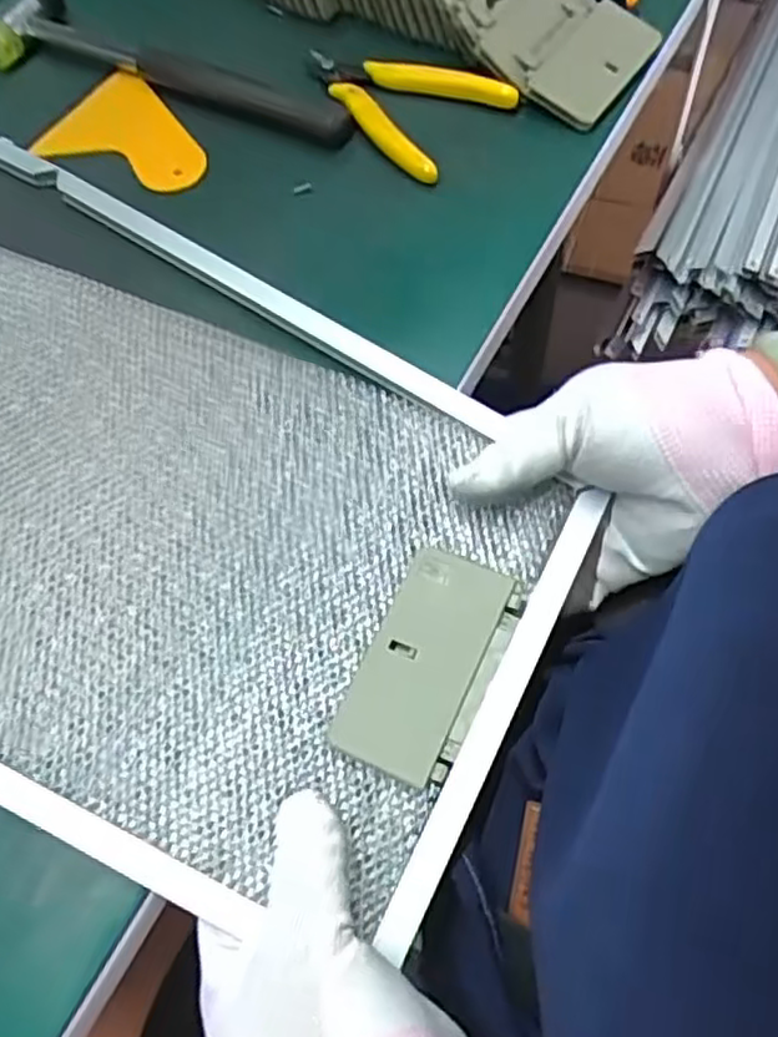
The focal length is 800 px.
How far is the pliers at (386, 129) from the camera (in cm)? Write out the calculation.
Edges: (308, 63), (521, 101)
Real size parallel to the image plane ≈ 11.9 cm
Size in pixels = √((521 − 308)² + (101 − 63)²) = 216 px
Distance from the camera = focal length × real size ÷ size in pixels = 800 × 11.9 ÷ 216 = 44.1 cm
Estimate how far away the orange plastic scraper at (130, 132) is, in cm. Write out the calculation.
Edges: (101, 82), (194, 186)
Real size parallel to the image plane ≈ 7.9 cm
Size in pixels = √((194 − 101)² + (186 − 82)²) = 140 px
Distance from the camera = focal length × real size ÷ size in pixels = 800 × 7.9 ÷ 140 = 45.1 cm
